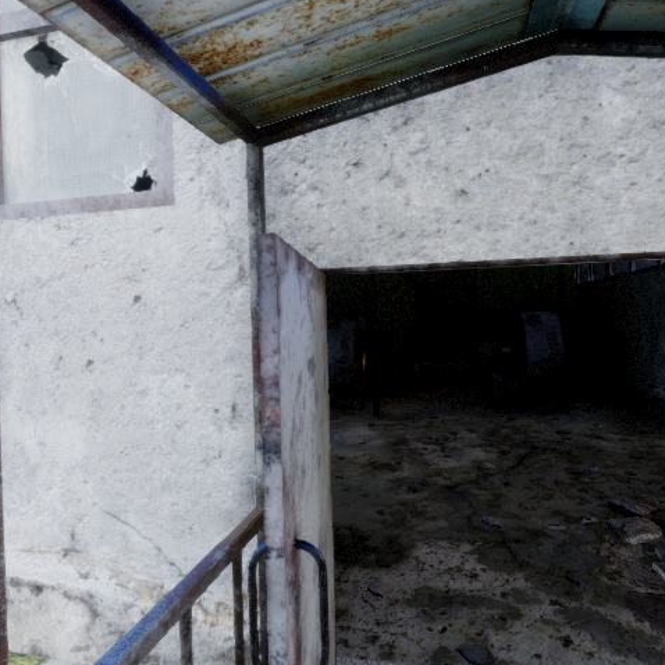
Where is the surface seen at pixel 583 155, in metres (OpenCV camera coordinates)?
(1.17, -0.82, 1.97)

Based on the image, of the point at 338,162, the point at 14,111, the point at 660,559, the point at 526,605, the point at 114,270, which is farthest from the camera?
the point at 14,111

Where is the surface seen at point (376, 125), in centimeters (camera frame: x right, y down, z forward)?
(23, -105, 222)

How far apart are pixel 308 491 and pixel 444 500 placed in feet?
11.5

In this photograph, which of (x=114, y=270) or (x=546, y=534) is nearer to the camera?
(x=114, y=270)

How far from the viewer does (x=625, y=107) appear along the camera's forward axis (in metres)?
1.91

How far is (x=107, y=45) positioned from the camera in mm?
1551

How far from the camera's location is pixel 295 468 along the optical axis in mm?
1381

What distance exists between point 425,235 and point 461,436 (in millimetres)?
5511

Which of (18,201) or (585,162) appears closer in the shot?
(585,162)

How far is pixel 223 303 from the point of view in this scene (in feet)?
8.19

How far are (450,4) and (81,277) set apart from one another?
2.41 m

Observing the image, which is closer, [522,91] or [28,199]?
[522,91]

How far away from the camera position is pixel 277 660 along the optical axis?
47.7 inches

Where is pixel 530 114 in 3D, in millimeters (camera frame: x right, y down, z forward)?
(942, -1033, 2023)

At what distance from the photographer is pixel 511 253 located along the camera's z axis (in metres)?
2.07

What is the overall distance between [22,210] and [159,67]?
6.07 feet

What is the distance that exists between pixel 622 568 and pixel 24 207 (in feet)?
15.8

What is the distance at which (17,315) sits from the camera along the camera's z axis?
2.88 metres

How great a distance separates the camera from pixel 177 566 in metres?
2.64

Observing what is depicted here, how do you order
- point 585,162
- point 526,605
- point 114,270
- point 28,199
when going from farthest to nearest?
point 28,199, point 526,605, point 114,270, point 585,162

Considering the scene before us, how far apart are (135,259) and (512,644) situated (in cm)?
314

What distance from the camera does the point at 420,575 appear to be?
3350 mm
